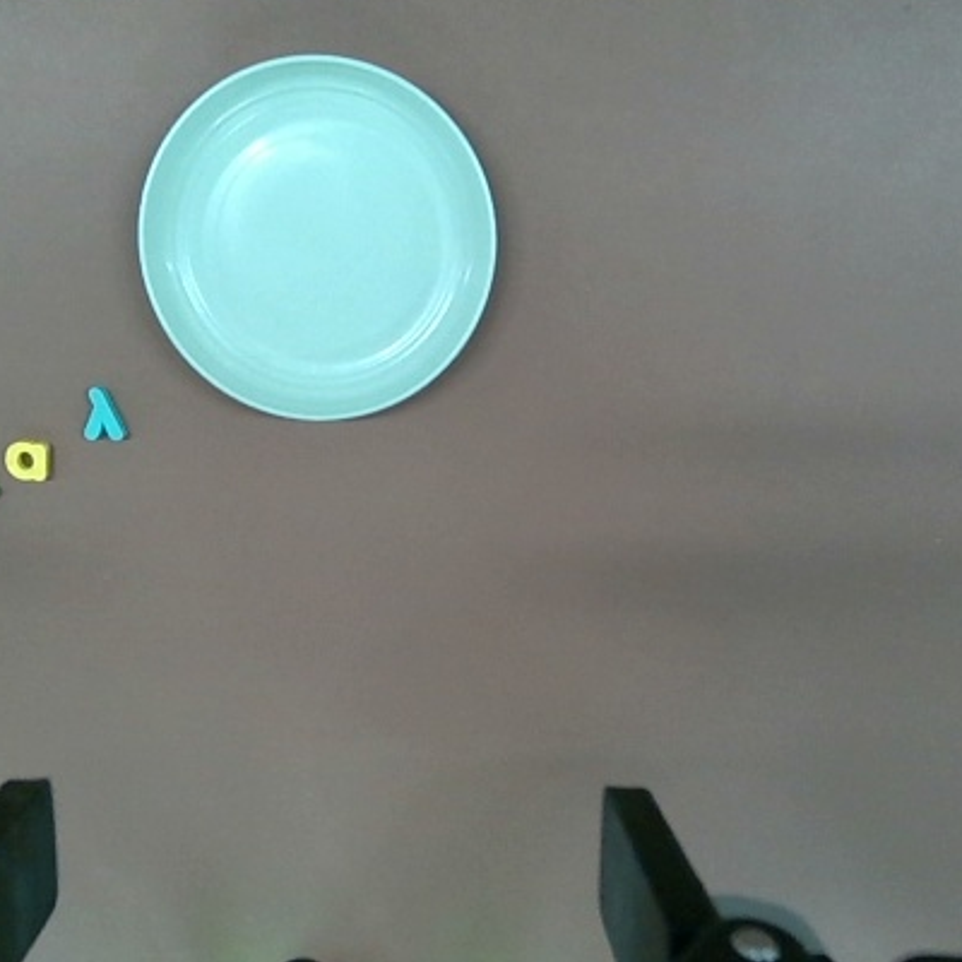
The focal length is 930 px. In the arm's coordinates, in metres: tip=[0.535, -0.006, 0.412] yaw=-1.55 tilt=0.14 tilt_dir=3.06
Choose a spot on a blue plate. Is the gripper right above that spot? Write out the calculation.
Blue plate: pixel (313, 234)
Spot straight below the gripper: (380, 402)
Error right in the image ≈ -0.037 m
Error up in the image ≈ 0.096 m
Image right, in the arm's axes = (cos(yaw), sin(yaw)) = (cos(-1.55), sin(-1.55)) = (0.021, -1.000)
Image up, in the arm's axes = (-sin(yaw), cos(yaw)) = (1.000, 0.021)
Move = error right × image right + error up × image up = -0.037 × (0.021, -1.000) + 0.096 × (1.000, 0.021) = (0.095, 0.039) m
New position = tip + move = (0.535, -0.006) + (0.095, 0.039) = (0.630, 0.033) m
Length of the move = √(0.095² + 0.039²) = 0.103 m
Lined up (within 0.02 m)? 0.103 ≥ 0.02, so no
